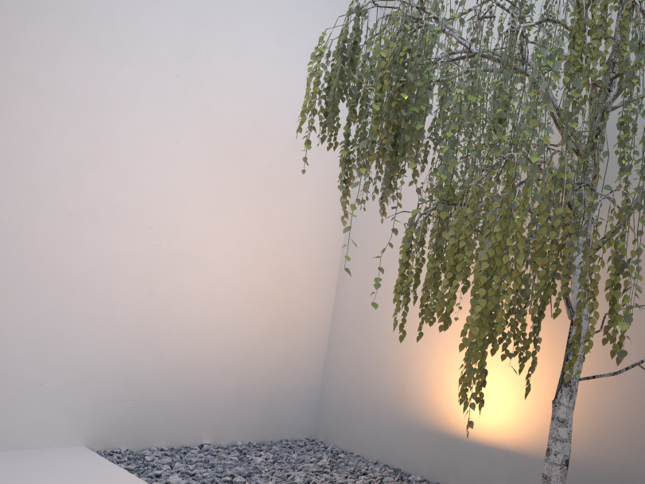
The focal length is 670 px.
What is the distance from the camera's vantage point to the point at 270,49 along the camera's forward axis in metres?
4.54

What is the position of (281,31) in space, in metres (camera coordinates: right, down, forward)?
(-0.26, -1.34, 4.58)

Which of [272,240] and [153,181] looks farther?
[272,240]

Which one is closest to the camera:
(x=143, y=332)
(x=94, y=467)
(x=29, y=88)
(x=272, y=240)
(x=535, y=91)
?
(x=535, y=91)

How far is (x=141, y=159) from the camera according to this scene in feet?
13.4

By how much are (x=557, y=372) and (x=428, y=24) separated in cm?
187

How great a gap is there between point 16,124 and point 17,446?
159 cm

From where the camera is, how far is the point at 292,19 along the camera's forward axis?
4.62 meters

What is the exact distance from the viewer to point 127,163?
4.04 m

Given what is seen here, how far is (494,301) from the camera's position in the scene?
1621mm

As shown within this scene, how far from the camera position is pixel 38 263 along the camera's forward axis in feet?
12.4

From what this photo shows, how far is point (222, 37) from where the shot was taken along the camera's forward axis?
435 centimetres

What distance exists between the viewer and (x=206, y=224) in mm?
4299

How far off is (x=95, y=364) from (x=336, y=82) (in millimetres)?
2317

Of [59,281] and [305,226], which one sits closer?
[59,281]

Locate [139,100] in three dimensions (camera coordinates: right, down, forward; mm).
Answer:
(-976, -760, 4070)

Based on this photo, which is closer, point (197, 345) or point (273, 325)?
point (197, 345)

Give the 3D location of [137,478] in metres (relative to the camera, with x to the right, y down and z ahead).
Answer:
(-0.83, 1.11, 3.35)

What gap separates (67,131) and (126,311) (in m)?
0.98

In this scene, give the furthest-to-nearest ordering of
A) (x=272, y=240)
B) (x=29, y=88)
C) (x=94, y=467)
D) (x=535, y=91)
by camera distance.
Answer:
(x=272, y=240) → (x=29, y=88) → (x=94, y=467) → (x=535, y=91)

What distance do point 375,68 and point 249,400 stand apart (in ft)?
8.57

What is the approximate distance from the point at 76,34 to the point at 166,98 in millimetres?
515

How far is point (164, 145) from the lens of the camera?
4149mm
